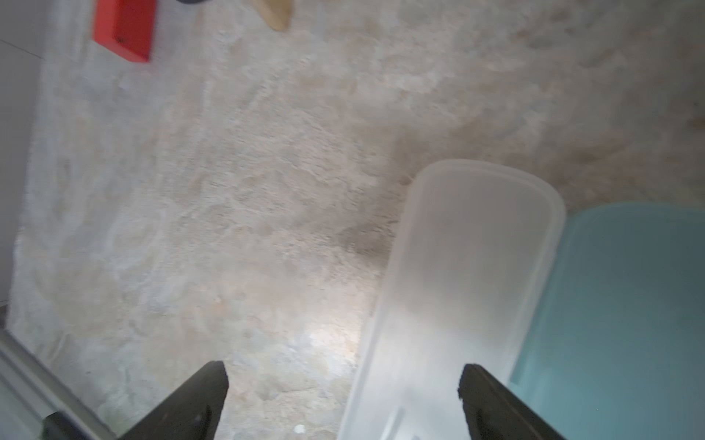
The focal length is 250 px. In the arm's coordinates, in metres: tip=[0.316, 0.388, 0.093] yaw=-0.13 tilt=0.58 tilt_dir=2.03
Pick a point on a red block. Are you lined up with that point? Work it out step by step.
Red block: at (123, 25)
Where the gripper would land: (382, 314)
Gap right in the picture ≈ -0.211 m
Gap up in the picture ≈ 0.213 m
Picture right, in the arm's axes = (cos(yaw), sin(yaw)) = (cos(-0.13), sin(-0.13)) = (0.992, -0.130)
Picture up, in the arm's axes = (-sin(yaw), cos(yaw)) = (0.130, 0.992)
Move = gap right × picture right + gap up × picture up = -0.211 × (0.992, -0.130) + 0.213 × (0.130, 0.992) = (-0.182, 0.239) m
Target = tip + move = (0.316, 0.388) + (-0.182, 0.239) = (0.134, 0.627) m
Length of the move = √((-0.182)² + 0.239²) = 0.300 m
Lined up (within 0.02 m)? 0.300 ≥ 0.02, so no
